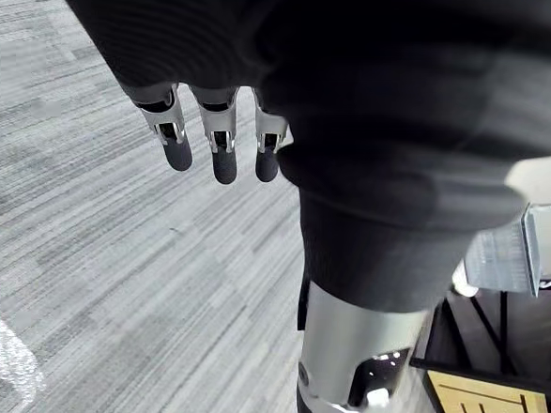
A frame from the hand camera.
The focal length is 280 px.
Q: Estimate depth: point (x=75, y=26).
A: roughly 630 mm
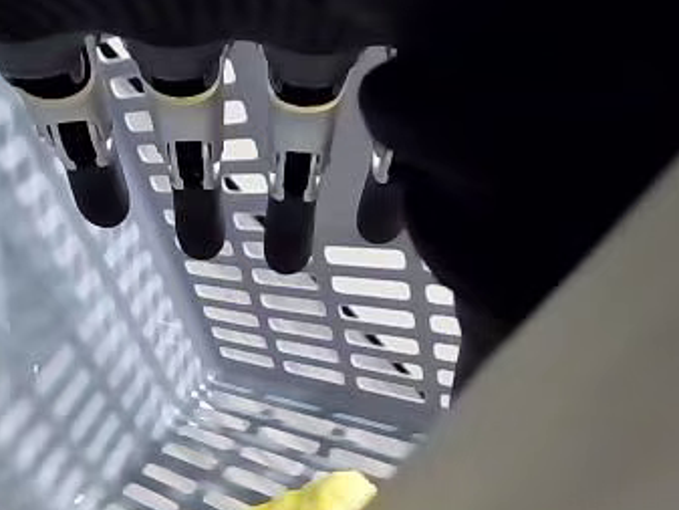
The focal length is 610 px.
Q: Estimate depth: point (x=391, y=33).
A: roughly 71 mm
